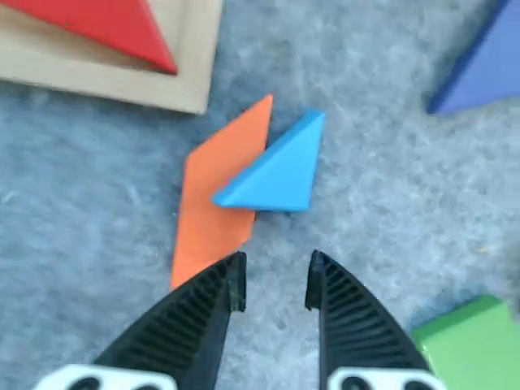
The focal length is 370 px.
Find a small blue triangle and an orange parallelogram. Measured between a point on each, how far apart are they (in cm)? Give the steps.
Small blue triangle: at (276, 171), depth ≈ 11.5 cm
Orange parallelogram: at (200, 223), depth ≈ 12.5 cm
Offset across the image ≈ 3.1 cm
Depth offset = 12.5 - 11.5 = 1.0 cm
Distance = sqrt(offset across the image^2 + depth offset^2) = sqrt(3.1^2 + 1.0^2) = 3.3 cm
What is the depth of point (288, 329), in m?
0.140
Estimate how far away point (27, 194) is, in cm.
12.8
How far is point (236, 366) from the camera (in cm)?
14.2
